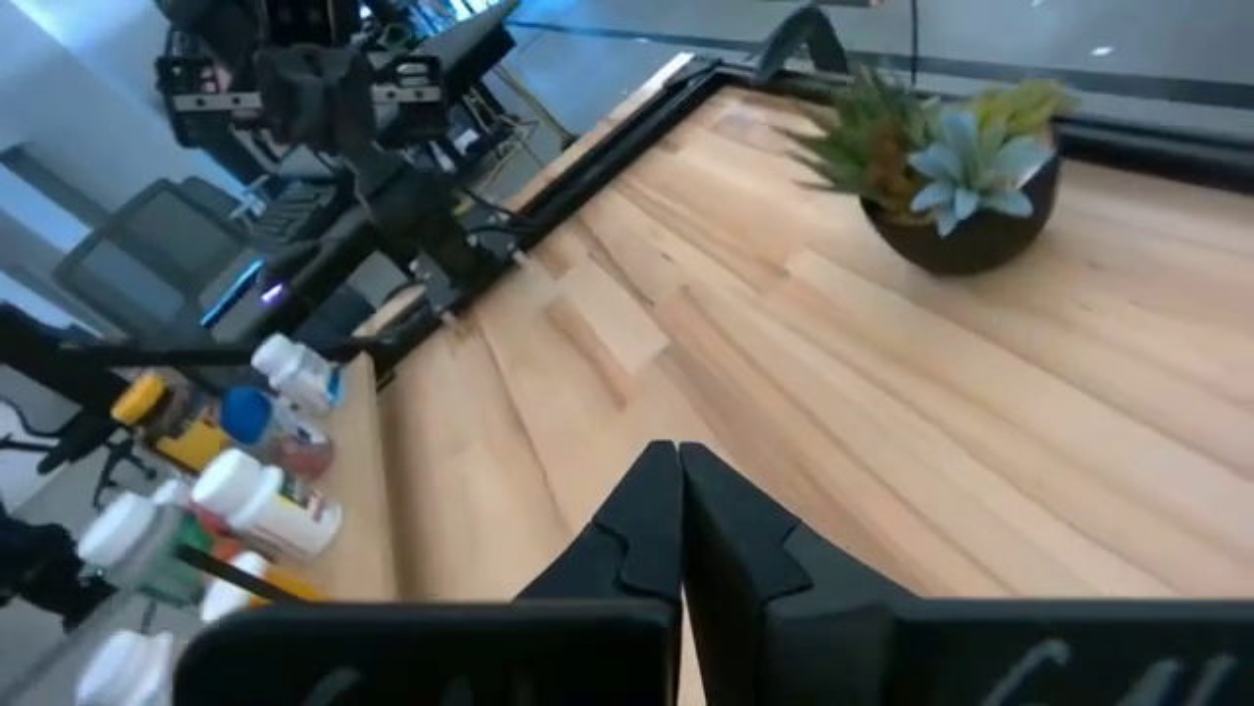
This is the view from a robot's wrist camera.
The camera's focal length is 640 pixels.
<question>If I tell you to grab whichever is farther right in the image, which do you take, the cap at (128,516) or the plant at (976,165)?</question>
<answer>The plant.</answer>
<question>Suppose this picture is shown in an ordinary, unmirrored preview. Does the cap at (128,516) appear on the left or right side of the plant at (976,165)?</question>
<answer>Left.</answer>
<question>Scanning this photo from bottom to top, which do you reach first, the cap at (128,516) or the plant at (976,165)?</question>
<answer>The cap.</answer>
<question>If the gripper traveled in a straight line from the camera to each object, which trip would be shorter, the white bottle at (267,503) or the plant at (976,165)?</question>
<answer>The plant.</answer>
